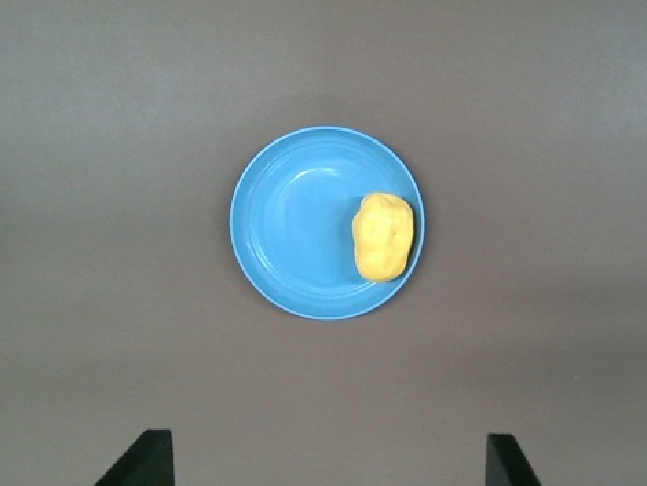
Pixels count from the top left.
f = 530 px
Along the gripper frame's vertical axis, how far is the plate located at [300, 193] from where the gripper points, in centimetres?
A correction of 7.4 cm up.

30 cm forward along the gripper axis — would that still leave it short of the plate?
yes

Give me the side offset to the plate, measured from the fingertips. [centimetres]
My estimate is 5.8 cm to the left.

